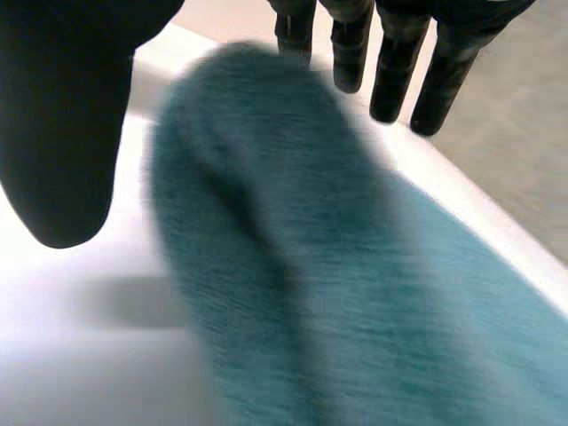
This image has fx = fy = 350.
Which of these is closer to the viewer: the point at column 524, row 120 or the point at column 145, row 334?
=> The point at column 145, row 334.
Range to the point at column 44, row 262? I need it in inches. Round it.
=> 7 in.
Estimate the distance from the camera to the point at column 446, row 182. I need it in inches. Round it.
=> 22 in.
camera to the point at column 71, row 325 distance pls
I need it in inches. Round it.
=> 6 in.
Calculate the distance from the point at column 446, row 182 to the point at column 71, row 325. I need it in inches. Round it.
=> 22 in.
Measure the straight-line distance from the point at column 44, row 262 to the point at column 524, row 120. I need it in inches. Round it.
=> 29 in.
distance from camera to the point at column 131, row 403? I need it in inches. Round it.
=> 6 in.
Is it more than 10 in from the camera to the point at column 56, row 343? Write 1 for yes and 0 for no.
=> 0
